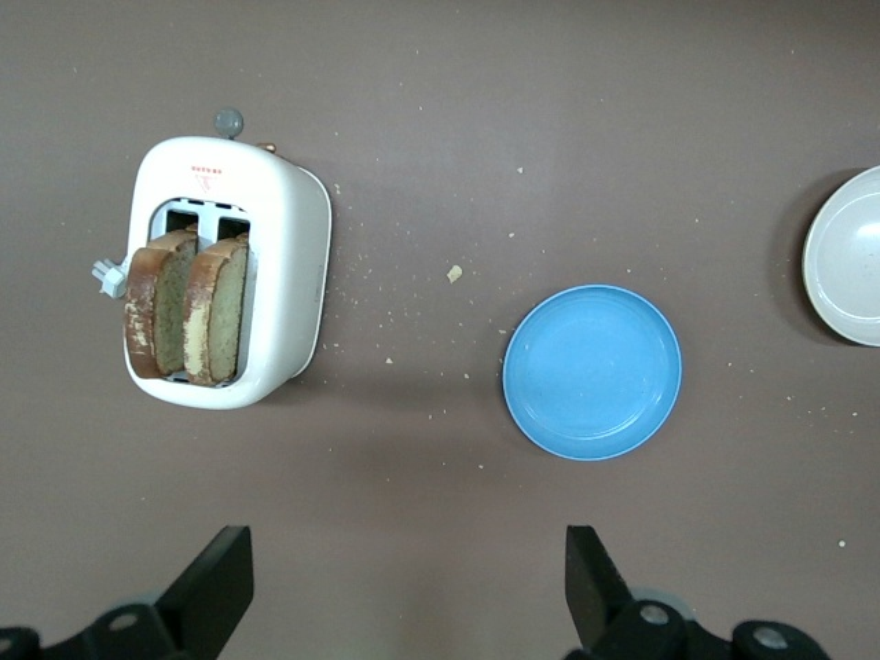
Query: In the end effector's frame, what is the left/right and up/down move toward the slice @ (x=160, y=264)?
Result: 187 mm left, 93 mm up
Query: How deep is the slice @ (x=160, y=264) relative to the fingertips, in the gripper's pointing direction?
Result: 211 mm
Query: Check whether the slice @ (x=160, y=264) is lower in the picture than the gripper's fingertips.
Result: no
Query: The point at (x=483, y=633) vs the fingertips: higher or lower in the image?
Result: lower
